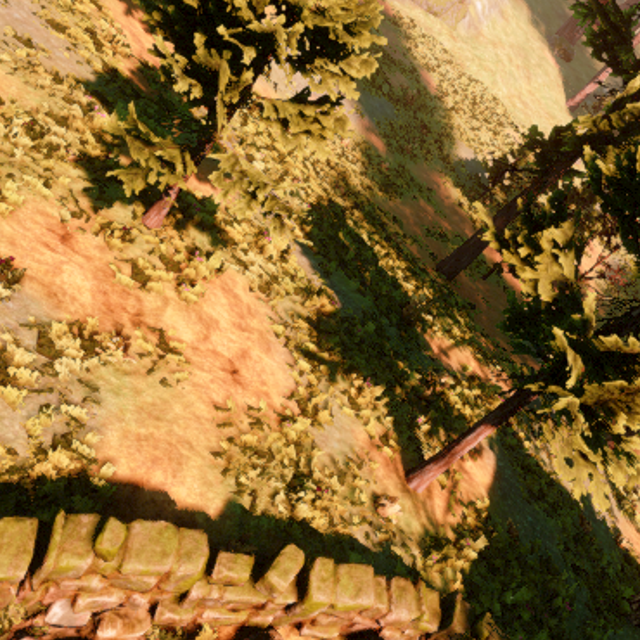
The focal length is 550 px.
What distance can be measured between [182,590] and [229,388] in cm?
344

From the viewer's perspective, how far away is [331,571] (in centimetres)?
584

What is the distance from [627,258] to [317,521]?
3341cm

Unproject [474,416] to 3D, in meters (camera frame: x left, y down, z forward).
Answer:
(-3.61, 2.23, 12.29)

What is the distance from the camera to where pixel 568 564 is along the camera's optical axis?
10565 millimetres

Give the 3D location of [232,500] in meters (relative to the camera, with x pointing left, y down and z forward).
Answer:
(1.04, 2.27, 7.06)

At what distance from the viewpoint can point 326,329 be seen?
35.6 ft

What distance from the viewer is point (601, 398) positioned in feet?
19.4

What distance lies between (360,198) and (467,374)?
816 centimetres

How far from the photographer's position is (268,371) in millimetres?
9153

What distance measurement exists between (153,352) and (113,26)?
974cm

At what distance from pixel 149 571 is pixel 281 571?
1254mm

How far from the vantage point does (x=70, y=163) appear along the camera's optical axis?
9431 millimetres

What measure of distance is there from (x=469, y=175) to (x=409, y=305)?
1711cm

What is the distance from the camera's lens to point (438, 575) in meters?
8.29

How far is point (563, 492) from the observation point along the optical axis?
12.2 metres

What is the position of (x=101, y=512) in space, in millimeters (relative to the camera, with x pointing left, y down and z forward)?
(2215, 2018, 6050)

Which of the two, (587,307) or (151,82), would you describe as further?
(151,82)

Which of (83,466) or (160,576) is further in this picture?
(83,466)

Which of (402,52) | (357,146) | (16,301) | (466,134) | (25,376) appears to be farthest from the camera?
(402,52)

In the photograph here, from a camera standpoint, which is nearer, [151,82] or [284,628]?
[284,628]

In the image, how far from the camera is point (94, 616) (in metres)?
5.27

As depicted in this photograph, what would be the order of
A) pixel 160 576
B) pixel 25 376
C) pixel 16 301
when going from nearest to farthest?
pixel 160 576 < pixel 25 376 < pixel 16 301
